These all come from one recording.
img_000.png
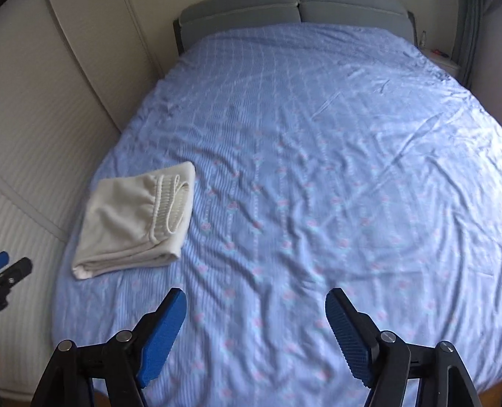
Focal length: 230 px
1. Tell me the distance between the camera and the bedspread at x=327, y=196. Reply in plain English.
From where the picture was taken, the bedspread at x=327, y=196 is about 43.6 cm away.
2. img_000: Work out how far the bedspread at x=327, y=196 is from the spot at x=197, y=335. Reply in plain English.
distance from the bedspread at x=327, y=196 to the spot at x=197, y=335 is roughly 36.2 cm
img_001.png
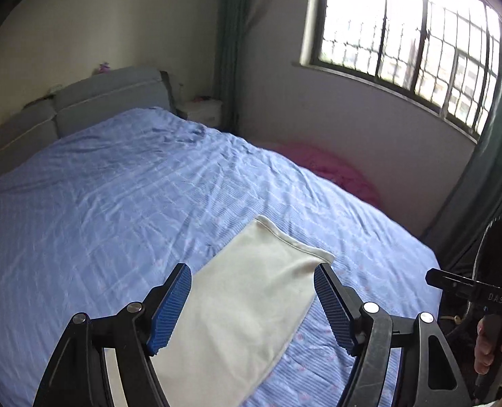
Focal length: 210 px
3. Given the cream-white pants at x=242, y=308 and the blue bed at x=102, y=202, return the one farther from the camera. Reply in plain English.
Comparing the blue bed at x=102, y=202 and the cream-white pants at x=242, y=308, the more distant object is the blue bed.
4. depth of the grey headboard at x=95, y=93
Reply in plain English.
The distance between the lens and the grey headboard at x=95, y=93 is 100.6 cm.
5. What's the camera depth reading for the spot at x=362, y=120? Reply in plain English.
The camera sees the spot at x=362, y=120 at a depth of 124.4 cm.
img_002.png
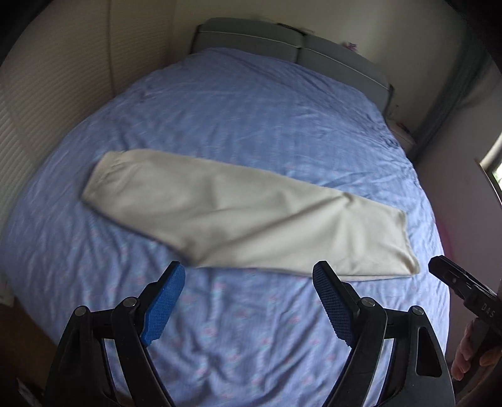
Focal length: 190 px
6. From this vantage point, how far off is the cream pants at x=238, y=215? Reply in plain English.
From where the picture was taken, the cream pants at x=238, y=215 are about 40.5 cm away.
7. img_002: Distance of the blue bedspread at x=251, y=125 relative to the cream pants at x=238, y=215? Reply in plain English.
The direct distance between the cream pants at x=238, y=215 and the blue bedspread at x=251, y=125 works out to 36.4 cm.
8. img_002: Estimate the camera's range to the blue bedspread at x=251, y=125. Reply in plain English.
Measured from the camera, the blue bedspread at x=251, y=125 is 60.7 cm away.
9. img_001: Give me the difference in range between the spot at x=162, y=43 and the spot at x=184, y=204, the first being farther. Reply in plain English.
The distance from the camera to the spot at x=162, y=43 exceeds that to the spot at x=184, y=204 by 72.7 cm.
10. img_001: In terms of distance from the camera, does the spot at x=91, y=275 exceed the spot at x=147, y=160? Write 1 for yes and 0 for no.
0
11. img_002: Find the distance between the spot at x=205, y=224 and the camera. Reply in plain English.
The camera is separated from the spot at x=205, y=224 by 38.1 cm.
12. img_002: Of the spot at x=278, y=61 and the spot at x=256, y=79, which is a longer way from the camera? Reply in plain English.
Checking the spot at x=278, y=61 against the spot at x=256, y=79, the farther from the camera turns out to be the spot at x=278, y=61.
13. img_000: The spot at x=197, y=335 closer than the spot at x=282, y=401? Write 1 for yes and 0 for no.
0
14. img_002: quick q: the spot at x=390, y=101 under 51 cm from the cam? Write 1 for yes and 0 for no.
0
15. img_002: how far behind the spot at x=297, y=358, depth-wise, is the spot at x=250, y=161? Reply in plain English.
From the camera, the spot at x=250, y=161 is more distant than the spot at x=297, y=358 by 23.3 cm.
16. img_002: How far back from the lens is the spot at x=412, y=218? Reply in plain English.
In camera coordinates, the spot at x=412, y=218 has a depth of 55.2 cm.
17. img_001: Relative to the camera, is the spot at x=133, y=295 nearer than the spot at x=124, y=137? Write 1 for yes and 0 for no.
1
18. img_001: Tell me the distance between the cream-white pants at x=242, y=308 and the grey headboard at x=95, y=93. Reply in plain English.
The direct distance between the cream-white pants at x=242, y=308 and the grey headboard at x=95, y=93 works out to 157.3 cm.
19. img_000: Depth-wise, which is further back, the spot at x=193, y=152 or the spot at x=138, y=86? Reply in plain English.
For the spot at x=193, y=152 versus the spot at x=138, y=86, the deeper object is the spot at x=138, y=86.
